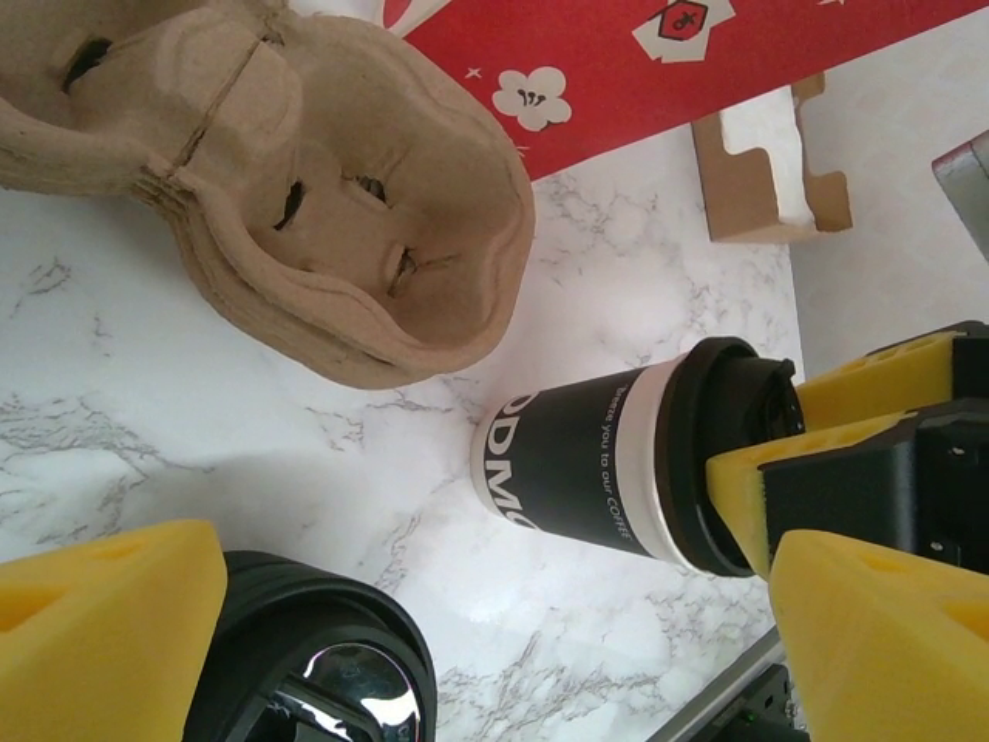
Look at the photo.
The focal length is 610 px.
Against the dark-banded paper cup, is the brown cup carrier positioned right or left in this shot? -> left
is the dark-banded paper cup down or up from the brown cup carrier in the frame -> down
